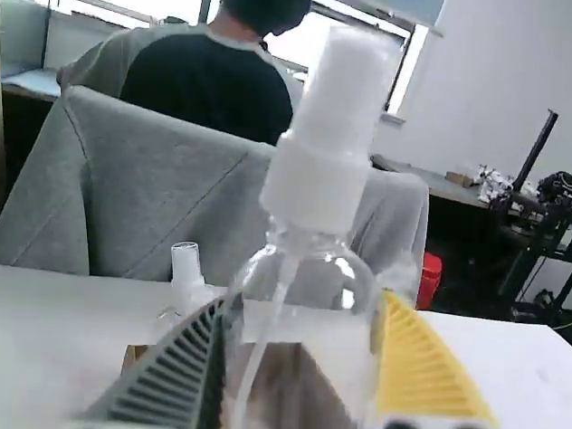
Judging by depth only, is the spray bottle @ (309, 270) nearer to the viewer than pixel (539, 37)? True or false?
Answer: true
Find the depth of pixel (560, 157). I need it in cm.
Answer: 229.8cm
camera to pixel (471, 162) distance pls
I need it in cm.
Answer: 233.8cm
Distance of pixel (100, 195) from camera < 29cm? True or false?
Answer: false
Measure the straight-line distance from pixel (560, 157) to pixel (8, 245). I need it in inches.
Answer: 103.7in
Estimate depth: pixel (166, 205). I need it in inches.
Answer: 19.6in
